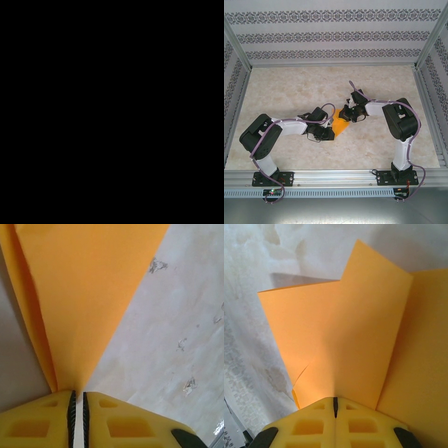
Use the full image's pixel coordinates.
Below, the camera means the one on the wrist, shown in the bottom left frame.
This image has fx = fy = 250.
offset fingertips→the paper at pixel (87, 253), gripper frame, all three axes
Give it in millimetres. 3 mm right / 54 mm up / 10 mm forward
